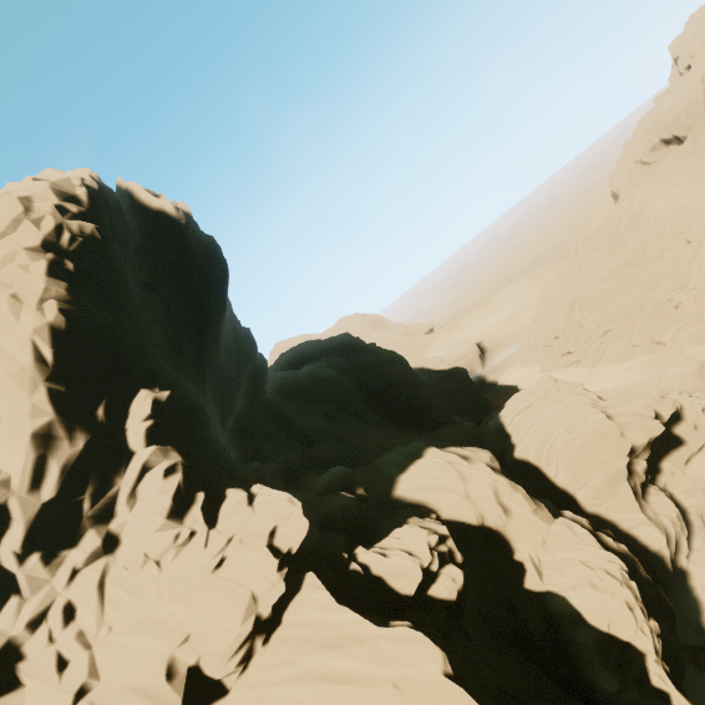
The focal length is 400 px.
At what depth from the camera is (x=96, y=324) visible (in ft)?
48.5

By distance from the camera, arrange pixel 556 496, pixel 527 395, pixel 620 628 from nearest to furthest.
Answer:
1. pixel 620 628
2. pixel 556 496
3. pixel 527 395

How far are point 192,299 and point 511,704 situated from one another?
69.5 ft

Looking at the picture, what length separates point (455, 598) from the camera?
15.5 meters

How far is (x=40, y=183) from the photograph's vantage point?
17.0 m

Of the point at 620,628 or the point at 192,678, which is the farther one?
the point at 620,628

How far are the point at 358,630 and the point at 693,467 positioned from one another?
34002 millimetres

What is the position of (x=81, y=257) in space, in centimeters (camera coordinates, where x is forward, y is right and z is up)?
(1664, -1118, 389)

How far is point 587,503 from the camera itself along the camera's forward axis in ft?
90.8

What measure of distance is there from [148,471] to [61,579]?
14.1 ft

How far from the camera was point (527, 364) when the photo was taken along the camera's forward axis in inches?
2491

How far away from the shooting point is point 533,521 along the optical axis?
70.7ft

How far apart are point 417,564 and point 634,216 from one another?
5654 cm

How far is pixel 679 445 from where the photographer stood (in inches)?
1260

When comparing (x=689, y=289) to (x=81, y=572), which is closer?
(x=81, y=572)

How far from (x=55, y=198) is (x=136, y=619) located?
16.8 metres

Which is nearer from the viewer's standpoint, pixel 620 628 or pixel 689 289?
pixel 620 628

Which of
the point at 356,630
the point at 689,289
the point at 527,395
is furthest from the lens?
the point at 689,289

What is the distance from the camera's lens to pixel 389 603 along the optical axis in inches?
580

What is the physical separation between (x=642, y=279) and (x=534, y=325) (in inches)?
592

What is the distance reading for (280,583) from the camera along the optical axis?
1344 centimetres

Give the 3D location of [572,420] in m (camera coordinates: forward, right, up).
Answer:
(29.11, 16.19, -5.06)

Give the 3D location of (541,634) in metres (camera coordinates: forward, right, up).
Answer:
(17.79, 8.61, -12.91)
